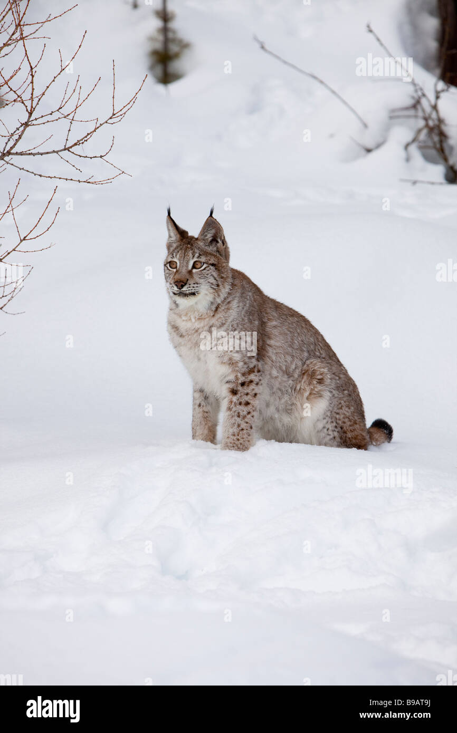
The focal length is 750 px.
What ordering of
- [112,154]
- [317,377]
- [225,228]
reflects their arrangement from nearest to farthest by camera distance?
[317,377] → [225,228] → [112,154]

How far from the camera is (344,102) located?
41.2 feet

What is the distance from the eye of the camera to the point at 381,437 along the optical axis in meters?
5.78

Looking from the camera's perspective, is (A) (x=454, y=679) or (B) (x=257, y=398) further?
(B) (x=257, y=398)

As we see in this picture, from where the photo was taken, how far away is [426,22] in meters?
15.1

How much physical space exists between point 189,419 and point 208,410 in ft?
4.61

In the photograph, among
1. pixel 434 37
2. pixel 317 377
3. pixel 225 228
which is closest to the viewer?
pixel 317 377

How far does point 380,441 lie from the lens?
18.9 ft

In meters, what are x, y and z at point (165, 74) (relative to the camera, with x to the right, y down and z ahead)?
(-1.21, -5.60, 14.37)

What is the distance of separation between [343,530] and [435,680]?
1.18 meters

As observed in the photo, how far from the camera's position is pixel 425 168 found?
39.8ft

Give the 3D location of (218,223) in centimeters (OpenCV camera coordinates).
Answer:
(-7, -100, 525)

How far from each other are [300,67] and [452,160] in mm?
3575

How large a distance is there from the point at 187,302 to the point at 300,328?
0.98 m

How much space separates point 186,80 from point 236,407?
10.8 metres

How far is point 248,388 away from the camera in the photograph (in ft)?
16.8

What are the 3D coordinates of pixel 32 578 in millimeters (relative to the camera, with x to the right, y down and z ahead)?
(-942, 1021, 3602)

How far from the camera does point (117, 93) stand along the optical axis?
13609mm

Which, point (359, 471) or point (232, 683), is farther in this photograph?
point (359, 471)

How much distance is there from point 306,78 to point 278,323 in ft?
32.3

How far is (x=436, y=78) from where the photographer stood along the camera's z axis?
514 inches

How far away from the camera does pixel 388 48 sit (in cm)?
1442

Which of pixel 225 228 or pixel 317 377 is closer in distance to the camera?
pixel 317 377
